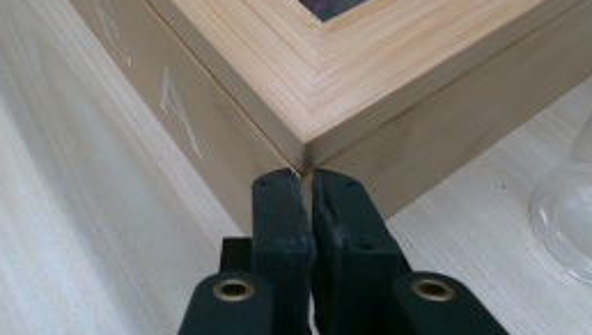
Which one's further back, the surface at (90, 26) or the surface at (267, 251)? surface at (90, 26)
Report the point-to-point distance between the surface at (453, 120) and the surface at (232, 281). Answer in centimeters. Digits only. 9.9
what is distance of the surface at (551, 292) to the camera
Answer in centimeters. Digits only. 17.5
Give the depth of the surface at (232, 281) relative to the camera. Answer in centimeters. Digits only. 7.0
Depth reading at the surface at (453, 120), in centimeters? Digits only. 14.7
